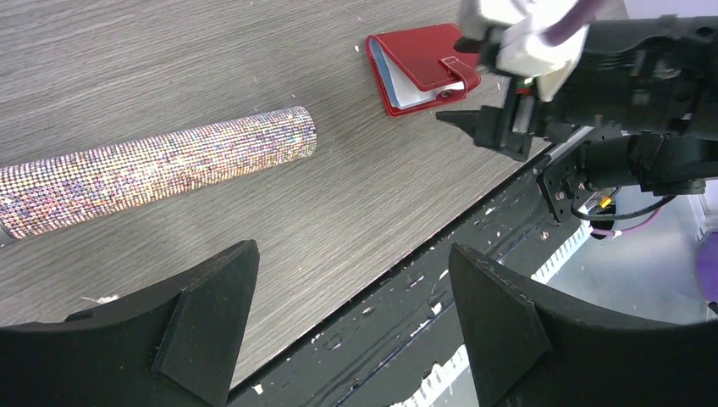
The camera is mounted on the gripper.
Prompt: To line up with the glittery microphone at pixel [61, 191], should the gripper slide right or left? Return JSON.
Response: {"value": "left"}

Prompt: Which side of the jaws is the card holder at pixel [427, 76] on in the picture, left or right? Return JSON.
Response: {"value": "right"}

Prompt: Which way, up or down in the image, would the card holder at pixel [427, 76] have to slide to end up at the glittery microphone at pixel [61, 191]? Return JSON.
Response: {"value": "down"}

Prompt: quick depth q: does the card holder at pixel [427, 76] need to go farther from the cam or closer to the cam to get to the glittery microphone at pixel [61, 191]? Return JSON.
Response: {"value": "closer"}

